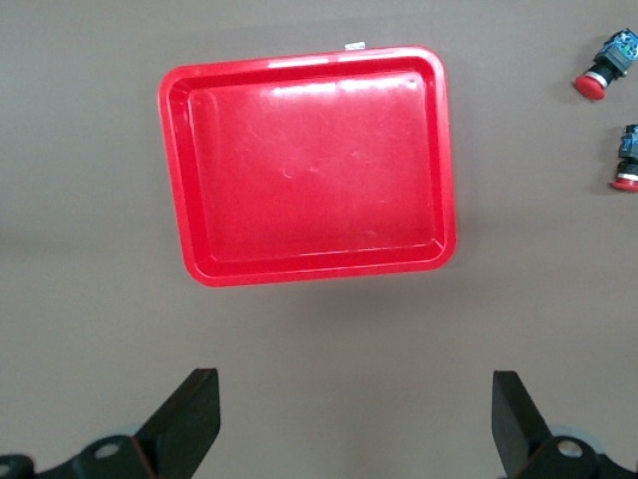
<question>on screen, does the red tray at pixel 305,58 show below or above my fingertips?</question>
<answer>above</answer>
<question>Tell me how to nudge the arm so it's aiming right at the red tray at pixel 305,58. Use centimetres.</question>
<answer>8.3 centimetres to the left / 19.8 centimetres up</answer>
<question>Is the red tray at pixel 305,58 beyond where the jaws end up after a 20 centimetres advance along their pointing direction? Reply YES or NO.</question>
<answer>YES</answer>
